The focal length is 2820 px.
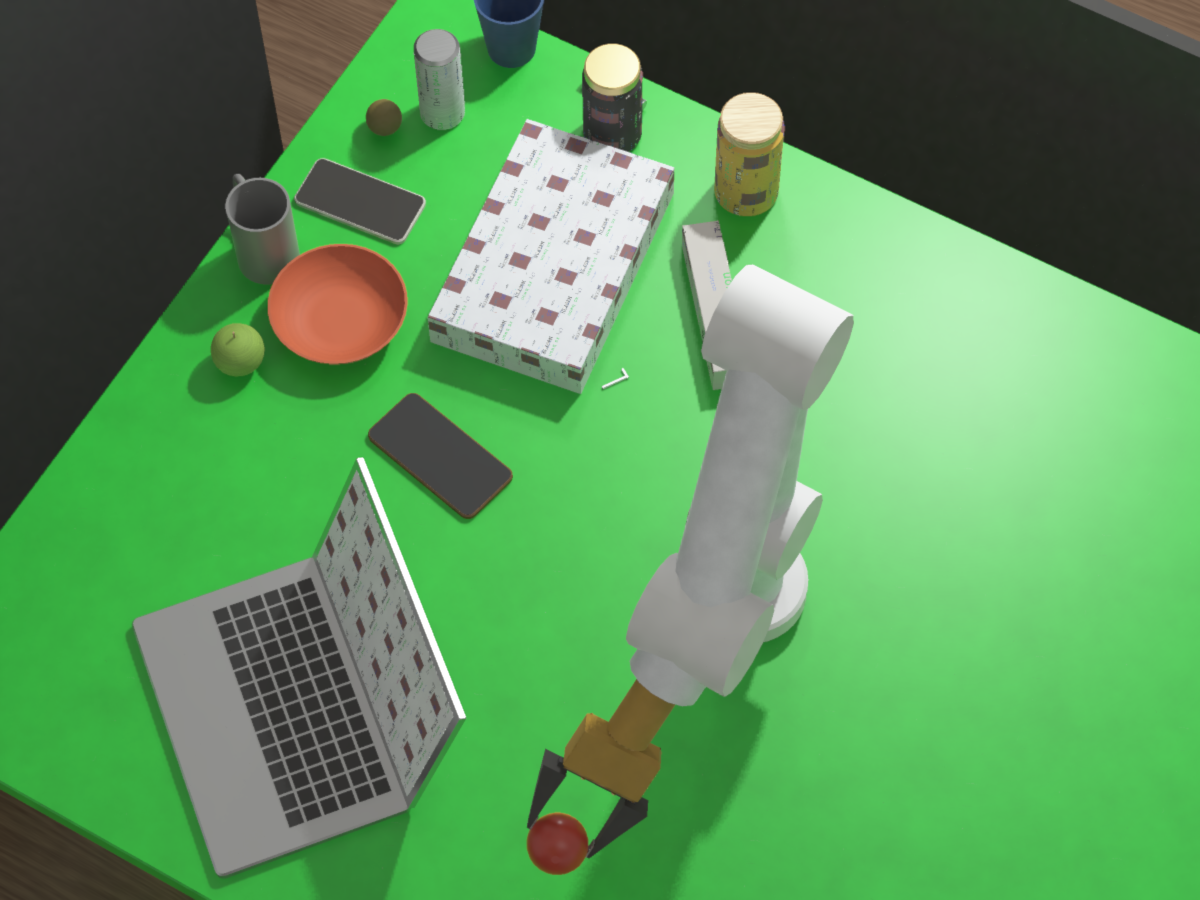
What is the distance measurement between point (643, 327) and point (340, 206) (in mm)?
385

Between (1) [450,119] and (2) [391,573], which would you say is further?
(1) [450,119]

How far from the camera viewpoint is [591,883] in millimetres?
2881

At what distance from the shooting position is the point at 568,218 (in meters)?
3.20

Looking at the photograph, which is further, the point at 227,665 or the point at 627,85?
the point at 627,85

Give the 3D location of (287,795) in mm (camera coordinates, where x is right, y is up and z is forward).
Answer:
(-323, -357, 2915)

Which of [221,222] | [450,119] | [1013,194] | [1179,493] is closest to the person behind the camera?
[1179,493]

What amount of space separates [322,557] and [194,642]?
0.534 ft

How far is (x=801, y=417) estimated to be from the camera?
2669mm

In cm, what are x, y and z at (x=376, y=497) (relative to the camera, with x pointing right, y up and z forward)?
(-22.8, -4.9, 288.0)

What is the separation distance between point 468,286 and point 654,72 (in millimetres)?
731

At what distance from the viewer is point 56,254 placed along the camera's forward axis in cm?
352.9

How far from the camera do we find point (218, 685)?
2.98 m

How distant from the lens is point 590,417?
10.298 feet

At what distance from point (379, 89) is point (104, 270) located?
1.763 feet

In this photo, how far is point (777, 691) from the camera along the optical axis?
2980 millimetres

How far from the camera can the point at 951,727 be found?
296.0 cm
